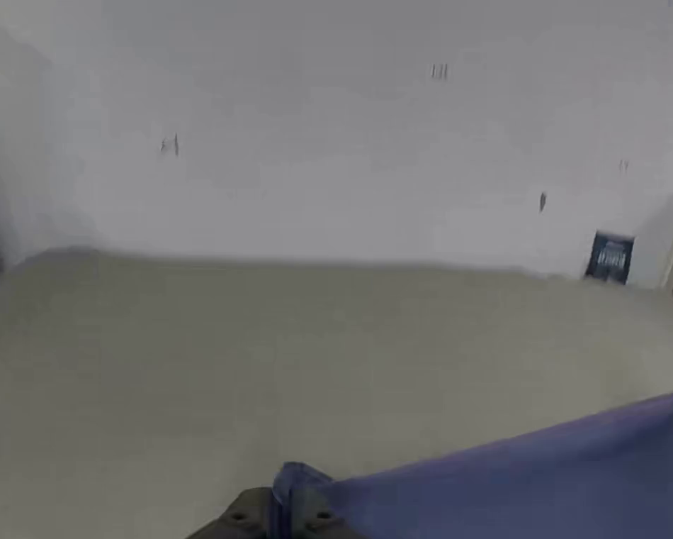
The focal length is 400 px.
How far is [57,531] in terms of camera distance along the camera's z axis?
0.896 ft

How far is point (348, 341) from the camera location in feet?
2.150

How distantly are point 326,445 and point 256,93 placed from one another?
2.567 feet

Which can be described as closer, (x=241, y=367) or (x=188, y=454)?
(x=188, y=454)

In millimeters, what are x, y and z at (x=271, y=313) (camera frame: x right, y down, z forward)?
(-117, 78, 720)

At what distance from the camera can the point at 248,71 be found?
861 mm

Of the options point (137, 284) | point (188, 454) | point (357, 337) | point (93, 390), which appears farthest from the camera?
point (137, 284)

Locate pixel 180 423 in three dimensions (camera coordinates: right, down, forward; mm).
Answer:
(-190, 186, 441)

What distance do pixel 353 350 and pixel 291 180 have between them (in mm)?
504

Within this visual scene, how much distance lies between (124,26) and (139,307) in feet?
2.274

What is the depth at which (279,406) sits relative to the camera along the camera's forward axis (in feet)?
1.612

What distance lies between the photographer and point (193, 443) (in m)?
0.413

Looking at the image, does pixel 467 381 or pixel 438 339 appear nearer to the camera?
pixel 467 381

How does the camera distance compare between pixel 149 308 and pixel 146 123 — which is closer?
pixel 149 308

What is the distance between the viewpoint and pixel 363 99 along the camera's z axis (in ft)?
2.973

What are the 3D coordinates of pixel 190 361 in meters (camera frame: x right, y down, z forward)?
(-0.218, 0.135, 0.561)

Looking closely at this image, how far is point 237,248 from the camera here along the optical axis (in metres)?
1.024

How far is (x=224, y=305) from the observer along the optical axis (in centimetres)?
73.5

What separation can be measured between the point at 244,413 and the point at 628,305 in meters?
1.030

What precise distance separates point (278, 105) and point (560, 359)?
801mm

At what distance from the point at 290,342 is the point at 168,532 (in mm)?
366

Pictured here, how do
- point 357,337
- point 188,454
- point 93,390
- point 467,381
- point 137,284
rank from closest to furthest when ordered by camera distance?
point 188,454 → point 93,390 → point 467,381 → point 357,337 → point 137,284

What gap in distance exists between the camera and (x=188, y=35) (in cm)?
81.3
